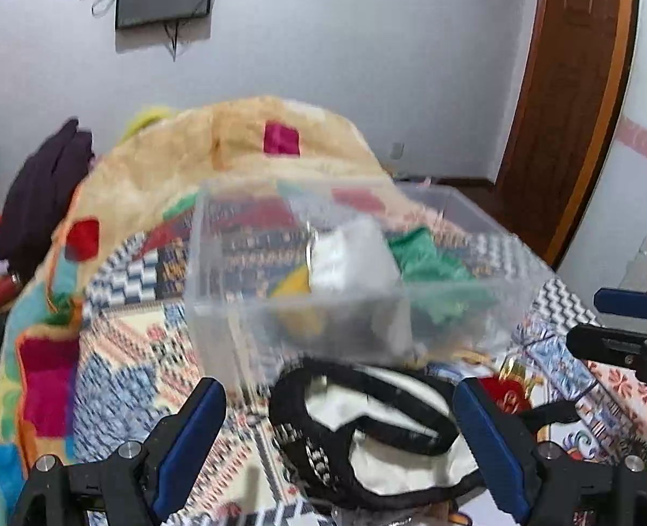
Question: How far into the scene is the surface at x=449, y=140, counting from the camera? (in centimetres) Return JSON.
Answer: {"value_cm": 188.7}

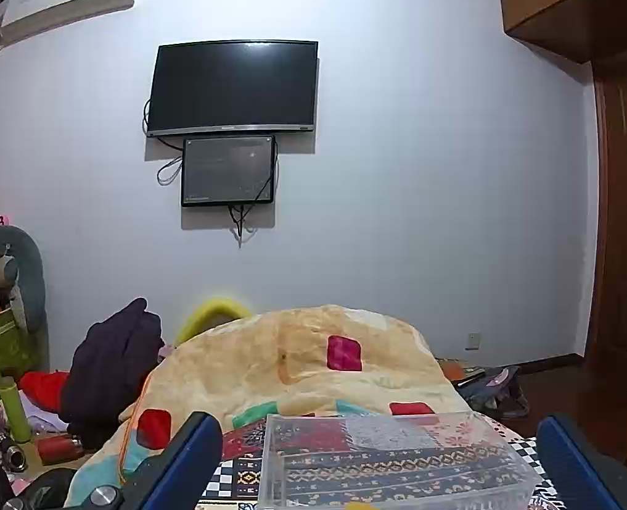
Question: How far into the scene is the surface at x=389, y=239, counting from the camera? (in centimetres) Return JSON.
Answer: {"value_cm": 173.5}

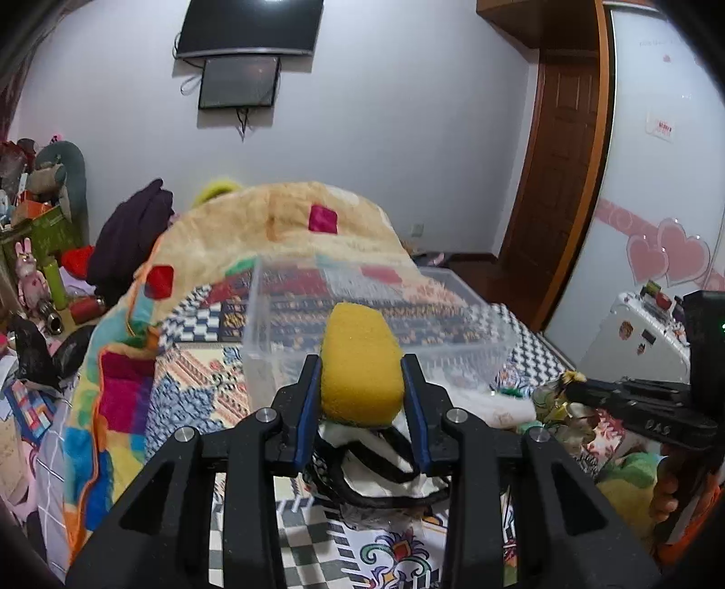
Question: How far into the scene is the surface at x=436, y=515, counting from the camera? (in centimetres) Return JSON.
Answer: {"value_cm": 15.0}

